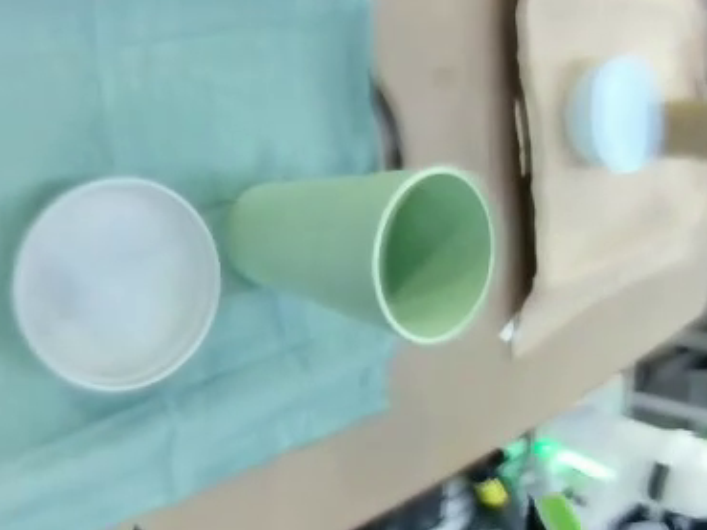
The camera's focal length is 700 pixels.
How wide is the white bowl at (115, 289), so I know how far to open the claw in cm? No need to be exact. 12 centimeters
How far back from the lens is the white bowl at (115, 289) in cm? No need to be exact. 40 centimeters
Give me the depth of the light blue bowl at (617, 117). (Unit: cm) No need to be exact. 63 centimeters
